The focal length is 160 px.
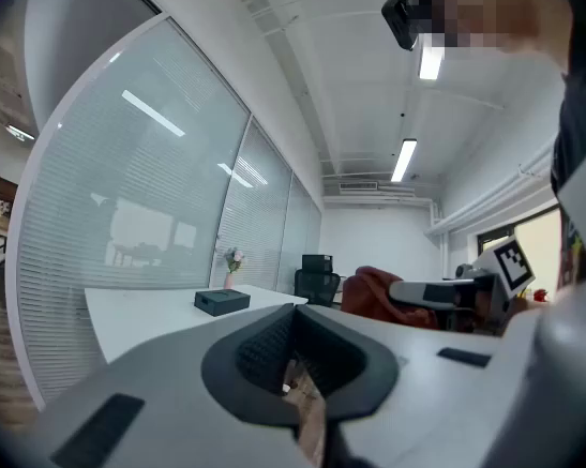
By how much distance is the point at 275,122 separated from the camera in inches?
71.04

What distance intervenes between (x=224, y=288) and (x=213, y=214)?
55.0 cm

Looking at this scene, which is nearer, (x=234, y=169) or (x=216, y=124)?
(x=216, y=124)

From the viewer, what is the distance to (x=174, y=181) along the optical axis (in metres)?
0.802

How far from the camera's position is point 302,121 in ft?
8.685

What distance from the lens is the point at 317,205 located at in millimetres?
3916

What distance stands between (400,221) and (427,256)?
1193 millimetres

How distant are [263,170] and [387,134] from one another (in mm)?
2657

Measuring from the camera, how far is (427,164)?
2807 millimetres

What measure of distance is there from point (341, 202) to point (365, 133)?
2.050 metres

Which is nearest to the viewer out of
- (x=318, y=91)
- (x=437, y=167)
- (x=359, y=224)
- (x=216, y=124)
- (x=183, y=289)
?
(x=183, y=289)

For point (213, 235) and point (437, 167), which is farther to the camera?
point (437, 167)

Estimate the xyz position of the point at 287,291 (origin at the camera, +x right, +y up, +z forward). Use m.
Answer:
(-0.087, -0.930, 2.522)

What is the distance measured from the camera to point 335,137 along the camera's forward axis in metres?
2.950

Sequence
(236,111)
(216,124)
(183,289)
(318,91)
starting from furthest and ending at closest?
1. (318,91)
2. (236,111)
3. (216,124)
4. (183,289)

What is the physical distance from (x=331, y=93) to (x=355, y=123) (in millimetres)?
776

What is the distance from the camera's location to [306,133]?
2912 millimetres

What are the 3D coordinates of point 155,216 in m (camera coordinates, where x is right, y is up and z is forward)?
(-0.752, 0.085, 0.730)

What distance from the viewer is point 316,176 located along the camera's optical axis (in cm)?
367.5

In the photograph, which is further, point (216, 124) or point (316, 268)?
point (316, 268)

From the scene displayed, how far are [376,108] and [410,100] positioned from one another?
23.04 inches

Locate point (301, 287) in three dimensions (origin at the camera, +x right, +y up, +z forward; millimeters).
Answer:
(103, -658, 1930)

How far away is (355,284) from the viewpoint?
20.4 centimetres
